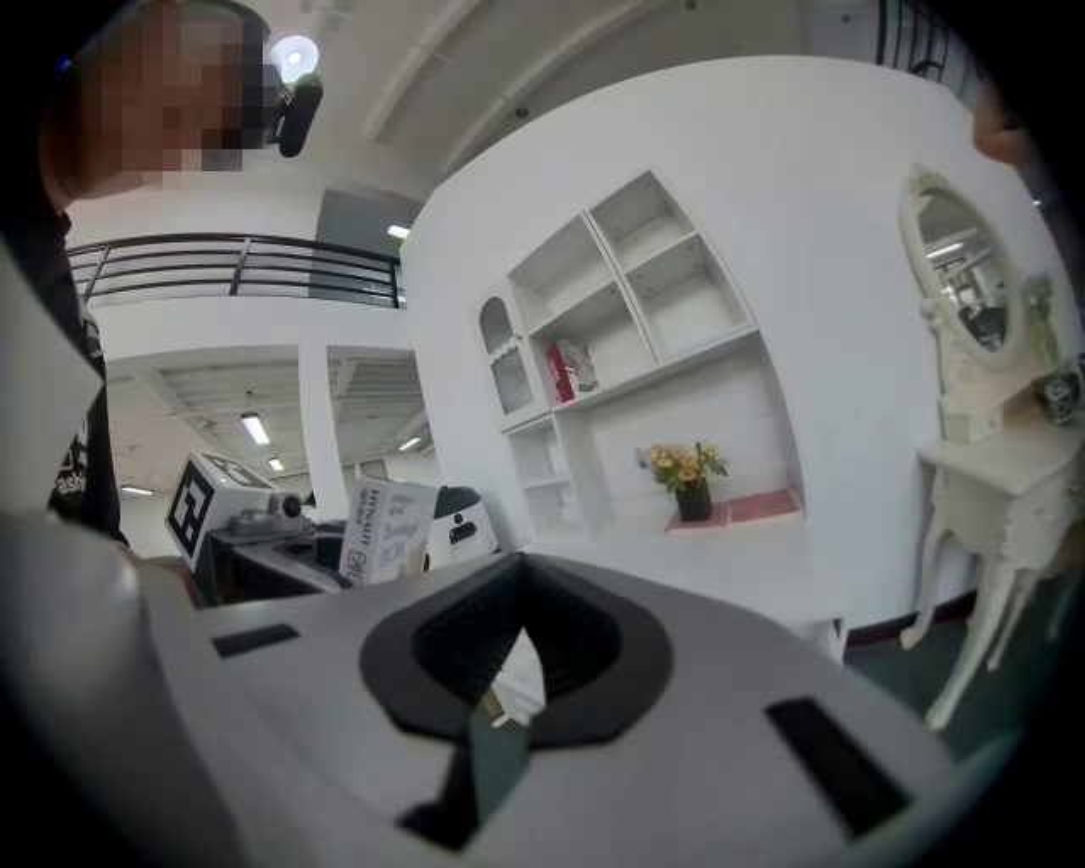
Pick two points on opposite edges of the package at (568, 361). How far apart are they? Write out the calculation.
True size ≈ 22.9 cm
Edge pixels: (560, 339), (580, 393)
Size in pixels = √((580 - 560)² + (393 - 339)²) = 58 px
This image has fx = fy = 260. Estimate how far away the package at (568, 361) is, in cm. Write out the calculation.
Distance from the camera = focal length · true size / size in pixels = 260 · 22.9 / 58 = 102.7 cm
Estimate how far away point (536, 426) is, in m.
1.111
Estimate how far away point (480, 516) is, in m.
1.388
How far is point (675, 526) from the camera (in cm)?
74.5
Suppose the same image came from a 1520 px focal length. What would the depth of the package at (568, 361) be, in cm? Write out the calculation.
Distance from the camera = focal length · true size / size in pixels = 1520 · 22.9 / 58 = 600.1 cm
